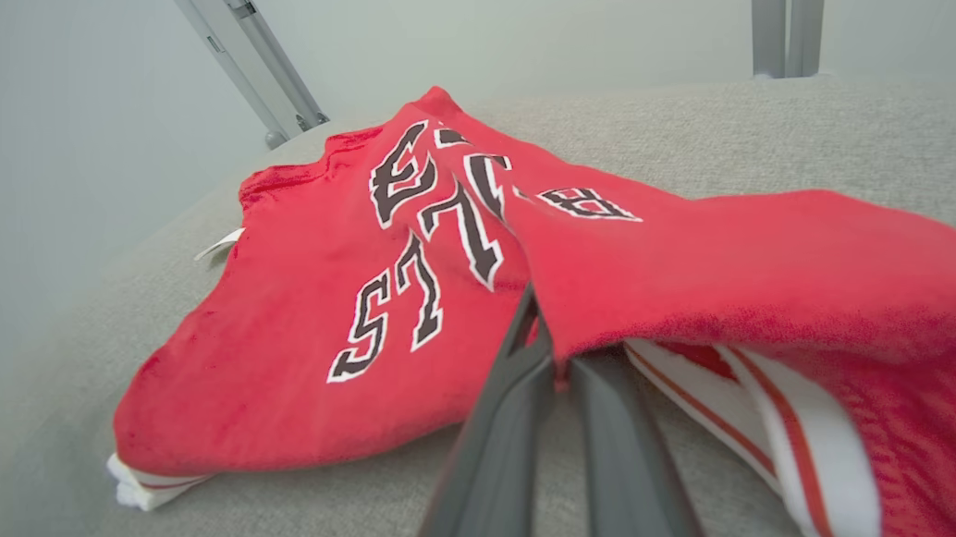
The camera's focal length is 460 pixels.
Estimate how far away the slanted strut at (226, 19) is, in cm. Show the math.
Real size ≈ 12.8 cm
Endpoints: (201, 37), (251, 2)
Size in the image = sqrt((251 - 201)^2 + (37 - 2)^2) = 61 px
Depth = focal length * real size / size in the image = 460 * 12.8 / 61 = 96.5 cm
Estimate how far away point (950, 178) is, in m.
0.179
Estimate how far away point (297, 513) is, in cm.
15.9
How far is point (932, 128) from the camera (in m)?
0.210
